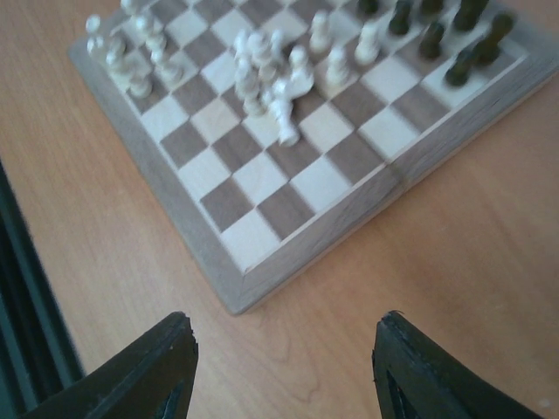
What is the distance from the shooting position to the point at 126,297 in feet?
0.863

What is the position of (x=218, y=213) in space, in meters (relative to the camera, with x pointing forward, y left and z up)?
(0.241, 0.043, -0.003)

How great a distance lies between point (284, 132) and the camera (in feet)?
0.771

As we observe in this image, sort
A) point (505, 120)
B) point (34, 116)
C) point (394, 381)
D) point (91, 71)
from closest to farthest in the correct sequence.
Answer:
1. point (394, 381)
2. point (505, 120)
3. point (91, 71)
4. point (34, 116)

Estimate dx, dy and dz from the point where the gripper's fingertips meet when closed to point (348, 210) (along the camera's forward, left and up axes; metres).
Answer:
(0.130, -0.044, 0.033)

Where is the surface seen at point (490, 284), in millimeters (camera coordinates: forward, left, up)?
(222, -138, -49)

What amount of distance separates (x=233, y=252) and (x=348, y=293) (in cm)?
8.4

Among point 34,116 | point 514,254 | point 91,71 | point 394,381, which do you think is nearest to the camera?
point 394,381

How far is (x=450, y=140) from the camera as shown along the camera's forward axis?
0.740 feet

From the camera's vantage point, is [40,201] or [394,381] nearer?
[394,381]

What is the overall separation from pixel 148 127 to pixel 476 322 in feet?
0.899

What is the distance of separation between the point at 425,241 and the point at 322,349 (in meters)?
0.102

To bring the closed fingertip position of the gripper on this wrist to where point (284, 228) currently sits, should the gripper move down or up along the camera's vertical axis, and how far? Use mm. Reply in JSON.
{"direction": "up", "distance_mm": 21}

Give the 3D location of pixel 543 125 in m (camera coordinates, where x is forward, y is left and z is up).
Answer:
(0.242, -0.189, 0.060)

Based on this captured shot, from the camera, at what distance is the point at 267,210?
0.235 m

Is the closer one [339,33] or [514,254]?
[514,254]

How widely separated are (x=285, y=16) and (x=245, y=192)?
0.151 metres

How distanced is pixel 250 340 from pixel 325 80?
0.640ft

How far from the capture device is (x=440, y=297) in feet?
0.739

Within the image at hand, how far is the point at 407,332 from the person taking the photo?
2.95 inches

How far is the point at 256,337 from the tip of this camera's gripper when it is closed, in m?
0.155

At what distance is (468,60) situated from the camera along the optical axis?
21.5 centimetres

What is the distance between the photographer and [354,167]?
0.232 m

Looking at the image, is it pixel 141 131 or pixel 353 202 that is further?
pixel 141 131

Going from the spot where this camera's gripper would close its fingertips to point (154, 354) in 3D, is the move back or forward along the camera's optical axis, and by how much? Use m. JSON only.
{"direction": "back", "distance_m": 0.029}

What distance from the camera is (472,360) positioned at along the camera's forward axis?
0.213m

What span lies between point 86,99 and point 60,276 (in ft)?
0.539
